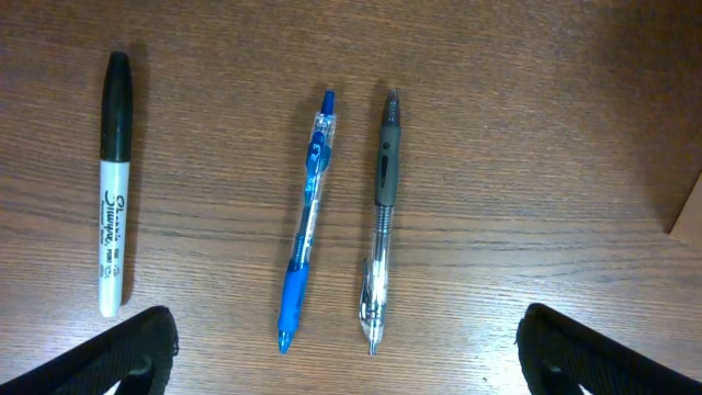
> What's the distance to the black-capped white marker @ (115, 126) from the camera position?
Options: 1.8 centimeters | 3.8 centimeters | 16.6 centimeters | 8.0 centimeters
16.6 centimeters
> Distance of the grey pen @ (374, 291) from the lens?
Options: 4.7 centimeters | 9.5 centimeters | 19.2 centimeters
19.2 centimeters
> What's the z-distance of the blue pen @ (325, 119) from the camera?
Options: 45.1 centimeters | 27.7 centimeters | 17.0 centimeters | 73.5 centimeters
17.0 centimeters
